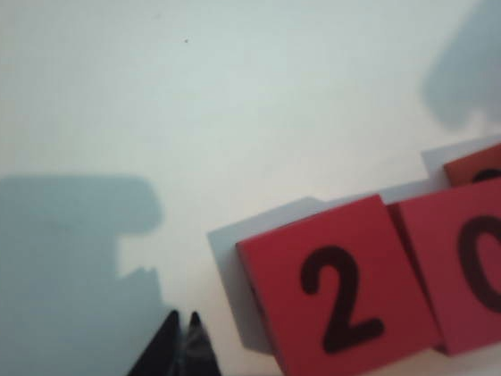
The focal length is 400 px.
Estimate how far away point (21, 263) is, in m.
0.185
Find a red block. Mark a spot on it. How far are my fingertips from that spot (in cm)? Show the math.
Where the fingertips would meet: at (183, 328), depth ≈ 9.5 cm
Red block: at (337, 289), depth ≈ 13.5 cm
Ahead = object depth - fingertip depth = 13.5 - 9.5 = 4.0 cm
Right of the fingertips ≈ 4.7 cm
Down from the fingertips ≈ 0.3 cm
Straight-line distance = sqrt(ahead^2 + right^2 + down^2) = sqrt(4.0^2 + 4.7^2 + 0.3^2) = 6.2 cm
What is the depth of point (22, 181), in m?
0.194
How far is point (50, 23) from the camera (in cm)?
21.4
